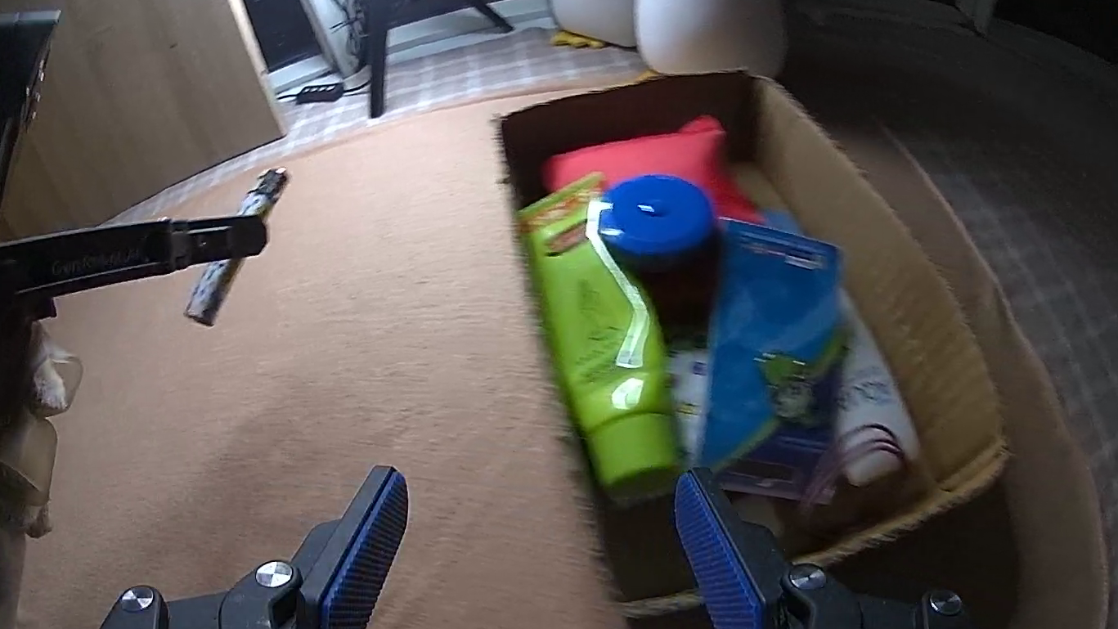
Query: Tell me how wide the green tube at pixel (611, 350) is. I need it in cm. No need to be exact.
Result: 4 cm
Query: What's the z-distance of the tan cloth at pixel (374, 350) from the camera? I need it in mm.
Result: 272 mm
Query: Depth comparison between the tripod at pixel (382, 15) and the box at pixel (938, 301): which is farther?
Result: the tripod
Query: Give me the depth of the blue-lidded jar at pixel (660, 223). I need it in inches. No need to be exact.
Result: 8 in
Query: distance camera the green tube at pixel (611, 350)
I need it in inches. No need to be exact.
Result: 7 in
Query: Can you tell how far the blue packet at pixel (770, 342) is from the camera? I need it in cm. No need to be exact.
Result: 18 cm
